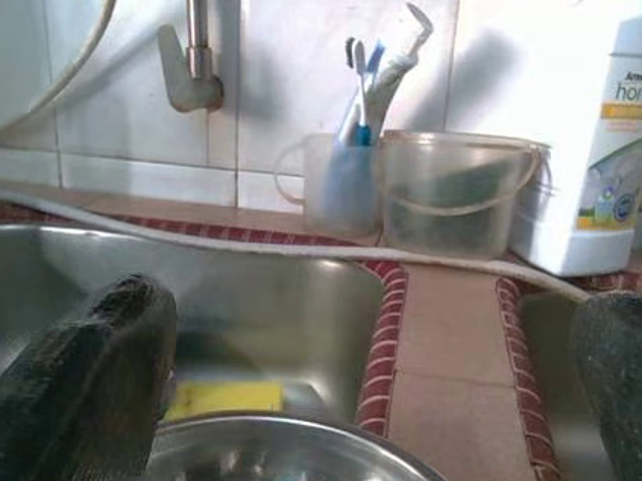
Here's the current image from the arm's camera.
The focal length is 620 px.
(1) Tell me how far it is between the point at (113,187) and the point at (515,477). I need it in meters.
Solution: 0.507 meters
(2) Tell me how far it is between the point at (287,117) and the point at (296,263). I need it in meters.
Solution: 0.149 meters
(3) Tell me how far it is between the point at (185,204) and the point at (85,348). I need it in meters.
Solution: 0.553 meters
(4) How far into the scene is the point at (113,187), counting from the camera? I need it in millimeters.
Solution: The depth is 631 millimeters.
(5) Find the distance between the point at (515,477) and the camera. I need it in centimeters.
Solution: Somewhere near 24.9 centimeters.
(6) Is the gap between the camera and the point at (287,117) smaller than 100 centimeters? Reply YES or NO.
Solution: YES
